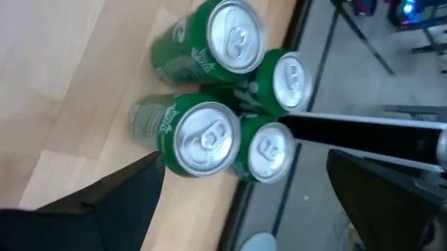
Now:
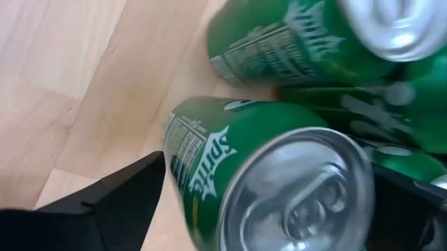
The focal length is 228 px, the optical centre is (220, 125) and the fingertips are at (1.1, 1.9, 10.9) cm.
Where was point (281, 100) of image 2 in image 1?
[201, 92]
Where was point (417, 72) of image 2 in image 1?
[258, 77]
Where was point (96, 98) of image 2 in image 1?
[73, 98]
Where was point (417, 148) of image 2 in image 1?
[266, 114]
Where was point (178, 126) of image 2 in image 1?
[145, 110]
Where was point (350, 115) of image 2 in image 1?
[239, 100]
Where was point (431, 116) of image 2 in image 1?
[266, 97]
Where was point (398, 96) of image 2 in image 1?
[253, 89]
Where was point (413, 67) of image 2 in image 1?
[257, 74]
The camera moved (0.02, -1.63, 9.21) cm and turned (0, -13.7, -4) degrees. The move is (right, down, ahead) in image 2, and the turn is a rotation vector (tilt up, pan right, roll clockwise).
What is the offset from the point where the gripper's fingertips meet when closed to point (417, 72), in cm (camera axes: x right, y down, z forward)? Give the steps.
In image 1: (258, 77)
Lens distortion: small
With the camera's turn undone = (258, 77) rotated by (0, 13.7, 4) degrees = (321, 78)
Parallax in x = 321 - 417 = -96 px
Pixels from centre = 321 - 220 = 101 px
Depth = (focal length * move right - pixels from centre * move ahead) / parallax = (228 * 0.02 - 101 * 9.21) / (-96) = (4.56 - 930.21) / (-96) = -925.65 / (-96) = 9.6 cm
Right of the camera ~ 8.5 cm
Down from the camera ~ -2.3 cm
From the fingertips = (right, down, depth) - fingertips = (8.5, -2.3, 9.6) - (1.1, 1.9, 10.9) = (7.4, -4.2, -1.3) cm
Between the fingers? no
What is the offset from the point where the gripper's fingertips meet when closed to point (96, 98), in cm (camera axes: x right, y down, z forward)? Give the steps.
In image 1: (73, 98)
Lens distortion: small
With the camera's turn undone = (73, 98) rotated by (0, 13.7, 4) degrees = (143, 94)
Parallax in x = 143 - 96 = 47 px
Pixels from centre = 143 - 220 = -77 px
Depth = (focal length * move right - pixels from centre * move ahead) / parallax = (228 * 0.02 - (-77) * 9.21) / 47 = (4.56 - (-709.17)) / 47 = 713.73 / 47 = 15.2 cm
Right of the camera = (x - centre x) * depth / focal length = (96 - 220) * 15.2 / 228 = -8.3 cm
Down from the camera = (y - centre y) * depth / focal length = (98 - 125) * 15.2 / 228 = -1.8 cm
From the fingertips = (right, down, depth) - fingertips = (-8.3, -1.8, 15.2) - (1.1, 1.9, 10.9) = (-9.4, -3.7, 4.3) cm
Between the fingers? no
